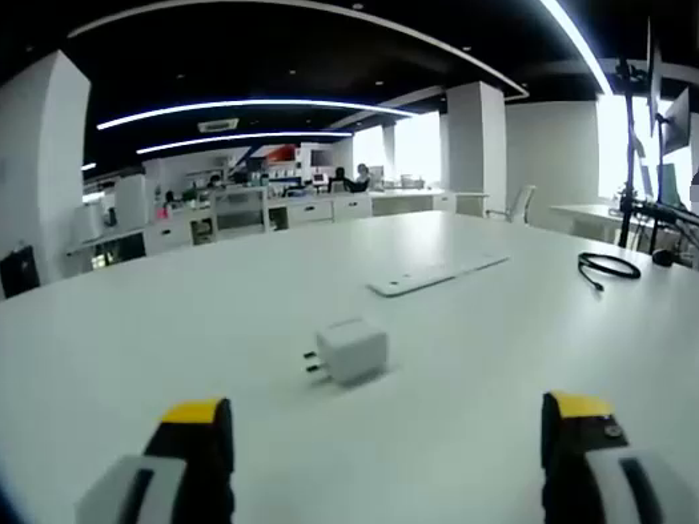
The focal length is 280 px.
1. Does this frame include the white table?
Yes
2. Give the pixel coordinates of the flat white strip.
<436, 273>
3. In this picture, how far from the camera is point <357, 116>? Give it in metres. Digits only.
6.39
